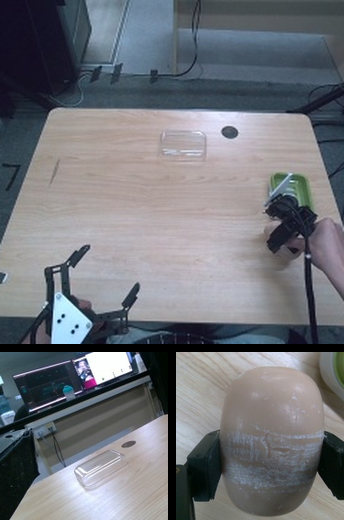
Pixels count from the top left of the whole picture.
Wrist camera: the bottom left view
In this picture, how far from the camera is the point at column 117, row 422? In m, please. Return JSON.
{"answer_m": 1.54}
Can you tell me whether the point at column 99, row 436 or the point at column 127, row 367 is closer to the camera? Return JSON.
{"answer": "point at column 99, row 436"}
Relative to the camera, is the point at column 113, row 414 nearer than the point at column 126, row 369? Return JSON.
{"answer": true}
